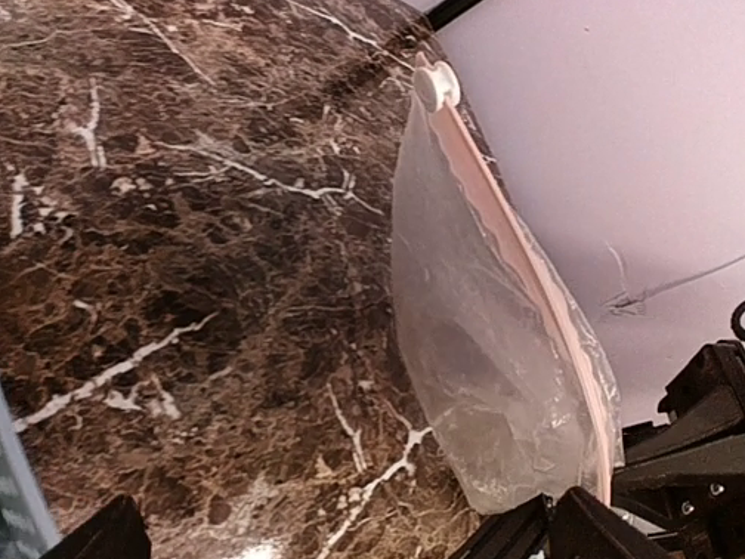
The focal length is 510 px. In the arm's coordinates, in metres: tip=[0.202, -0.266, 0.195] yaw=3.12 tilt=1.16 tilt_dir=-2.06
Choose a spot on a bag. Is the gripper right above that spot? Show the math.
Bag: at (501, 351)
Spot straight below the gripper: (81, 510)
Offset right in the picture: about 0.078 m
Offset up in the picture: about 0.058 m
Picture right, in the arm's axes = (cos(yaw), sin(yaw)) = (cos(3.12), sin(3.12)) = (-1.000, 0.022)
Picture up, in the arm's axes = (-sin(yaw), cos(yaw)) = (-0.022, -1.000)
Move = offset right * picture right + offset up * picture up = 0.078 * (-1.000, 0.022) + 0.058 * (-0.022, -1.000) = (-0.079, -0.056) m
New position = tip + move = (0.202, -0.266) + (-0.079, -0.056) = (0.123, -0.322) m
Distance to move = sqrt((-0.079)^2 + (-0.056)^2) = 0.097 m
Lined up (within 0.02 m)? 0.097 >= 0.02, so no
